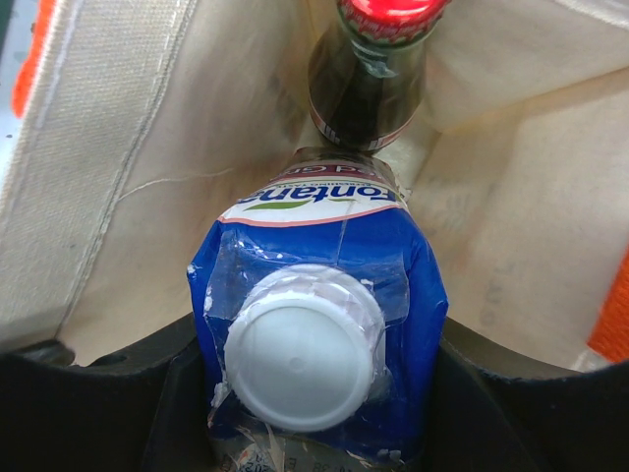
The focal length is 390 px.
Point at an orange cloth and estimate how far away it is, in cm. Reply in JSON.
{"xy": [25, 81], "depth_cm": 8.2}
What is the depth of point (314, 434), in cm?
8.3
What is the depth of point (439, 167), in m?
0.274
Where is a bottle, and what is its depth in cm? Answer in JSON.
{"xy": [319, 302], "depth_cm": 7.1}
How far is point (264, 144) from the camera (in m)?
0.202
